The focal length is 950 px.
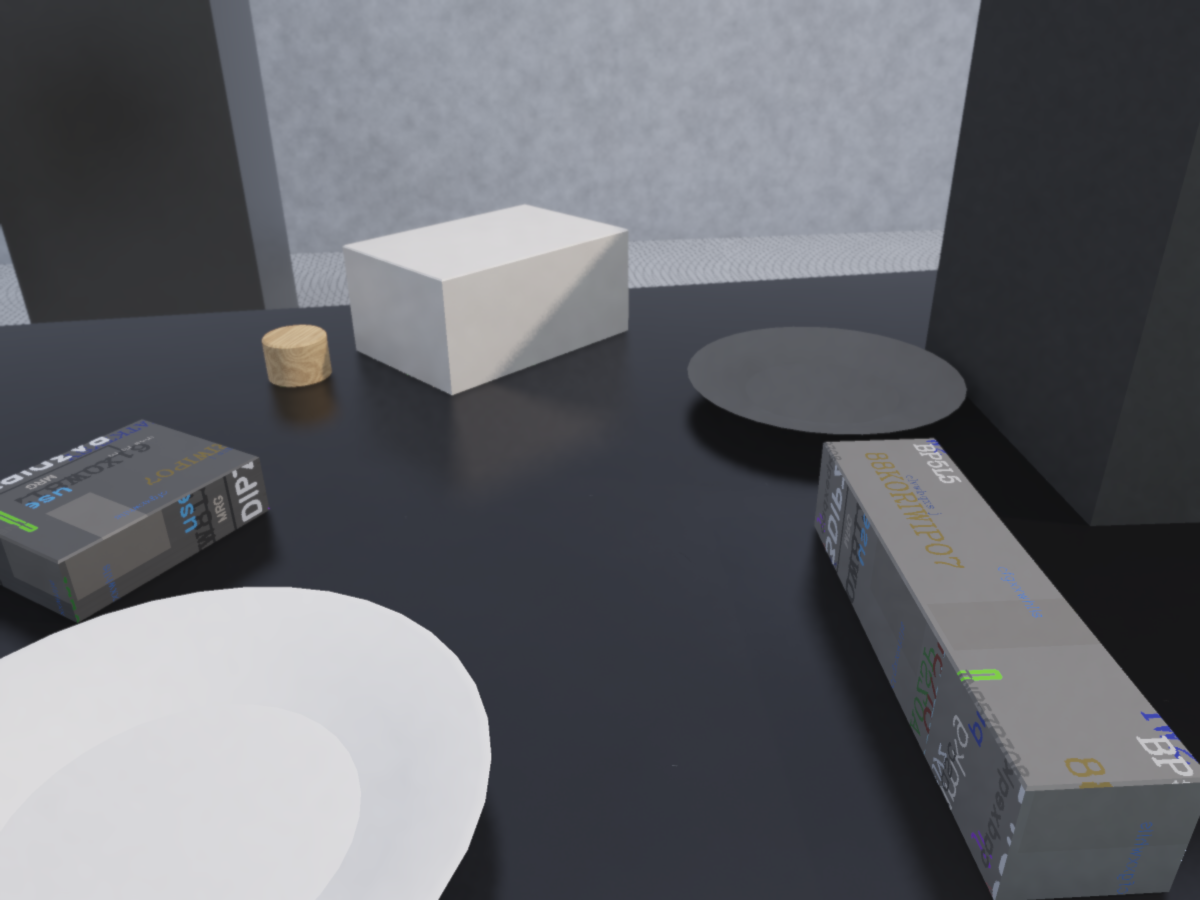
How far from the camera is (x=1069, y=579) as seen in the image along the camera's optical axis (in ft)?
1.206

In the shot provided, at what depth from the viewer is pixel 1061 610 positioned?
0.284 m

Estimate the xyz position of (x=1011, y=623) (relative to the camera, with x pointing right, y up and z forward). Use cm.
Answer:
(12.1, -5.1, 27.9)

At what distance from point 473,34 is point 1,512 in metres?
3.089

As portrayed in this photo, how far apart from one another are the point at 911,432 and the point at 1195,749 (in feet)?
0.716

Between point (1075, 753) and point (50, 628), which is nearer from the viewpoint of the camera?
point (1075, 753)

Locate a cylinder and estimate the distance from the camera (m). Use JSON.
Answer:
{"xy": [297, 356], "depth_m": 0.530}

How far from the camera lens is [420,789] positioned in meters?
0.261

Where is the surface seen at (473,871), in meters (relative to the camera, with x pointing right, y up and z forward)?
(-0.034, -0.112, 0.253)

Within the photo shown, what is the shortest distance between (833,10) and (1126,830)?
3.423 meters

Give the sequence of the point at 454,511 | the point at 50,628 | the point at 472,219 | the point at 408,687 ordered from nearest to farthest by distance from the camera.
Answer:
the point at 408,687 < the point at 50,628 < the point at 454,511 < the point at 472,219

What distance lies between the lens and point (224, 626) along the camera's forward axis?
1.048 ft

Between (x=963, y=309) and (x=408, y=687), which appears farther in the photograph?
(x=963, y=309)

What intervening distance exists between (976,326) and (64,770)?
453mm

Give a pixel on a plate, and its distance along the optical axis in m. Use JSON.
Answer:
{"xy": [826, 380], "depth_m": 0.531}

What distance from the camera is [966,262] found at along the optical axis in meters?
0.515

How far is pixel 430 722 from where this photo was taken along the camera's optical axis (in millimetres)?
280

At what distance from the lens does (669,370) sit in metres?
0.556

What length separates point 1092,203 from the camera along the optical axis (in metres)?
0.393
